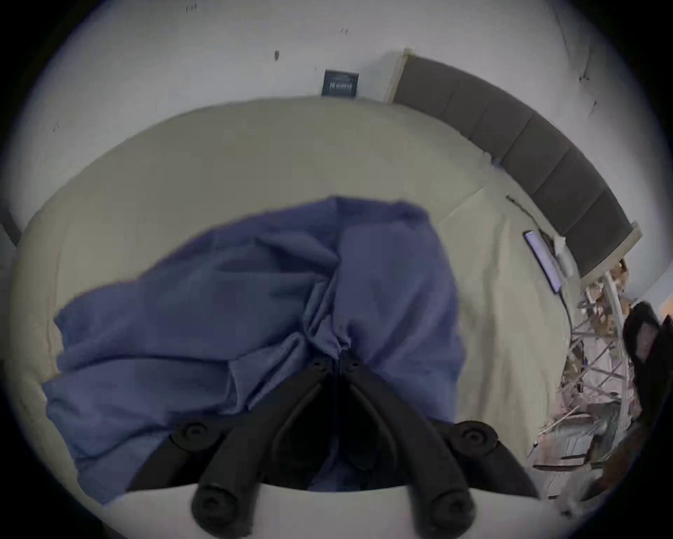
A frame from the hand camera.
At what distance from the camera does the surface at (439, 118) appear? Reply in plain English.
The estimated depth of the surface at (439, 118) from the camera is 22.8 inches.
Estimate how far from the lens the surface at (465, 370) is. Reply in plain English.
In this image, the depth of the surface at (465, 370) is roughly 5.8 inches.
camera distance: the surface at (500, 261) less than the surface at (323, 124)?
yes
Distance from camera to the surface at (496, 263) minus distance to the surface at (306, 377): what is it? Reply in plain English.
Subtracting the depth of the surface at (306, 377) from that of the surface at (496, 263) gives 6.0 inches.
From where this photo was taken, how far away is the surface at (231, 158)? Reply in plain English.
In this image, the depth of the surface at (231, 158) is roughly 9.4 inches.
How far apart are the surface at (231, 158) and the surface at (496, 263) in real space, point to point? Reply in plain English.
The segment joining the surface at (231, 158) and the surface at (496, 263) has a length of 16.6 inches.
